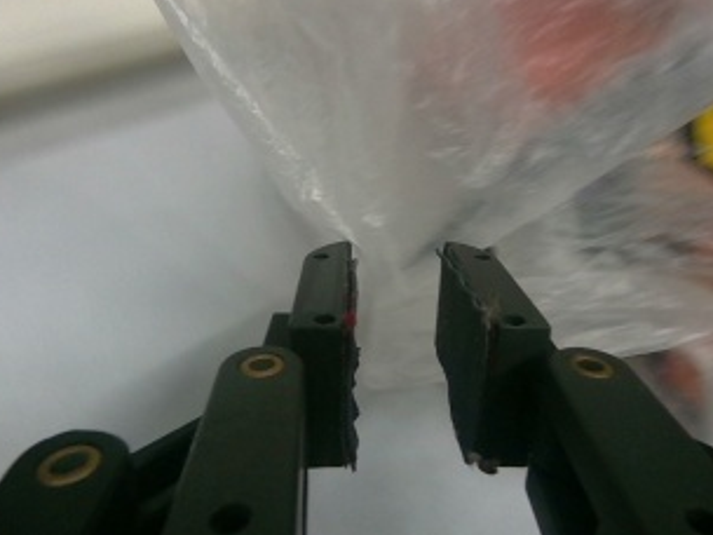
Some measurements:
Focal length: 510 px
Determine whether point (465, 336) or point (10, 461) is closer to the camera.
Answer: point (465, 336)
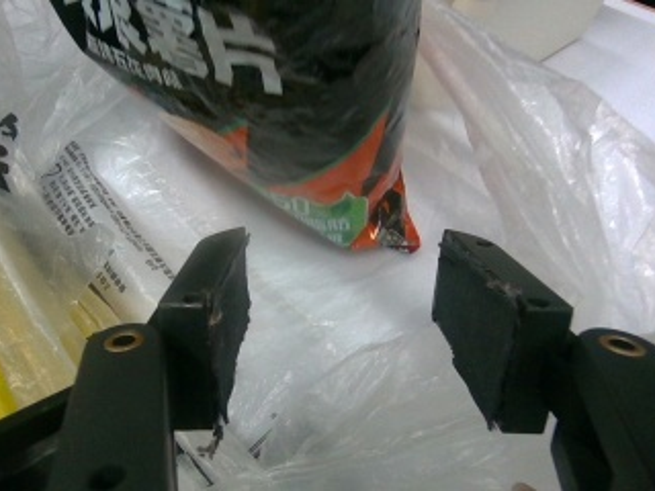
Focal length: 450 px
Determine whether point (418, 115) or point (273, 371) is closer to the camera.
Answer: point (273, 371)
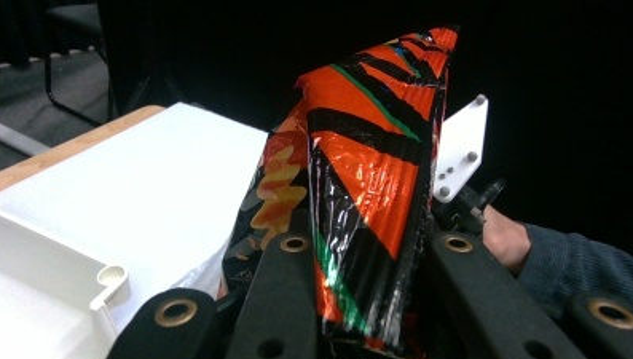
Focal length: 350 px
Determine whether point (294, 244) or point (485, 26) is closer to the camera.
Answer: point (294, 244)
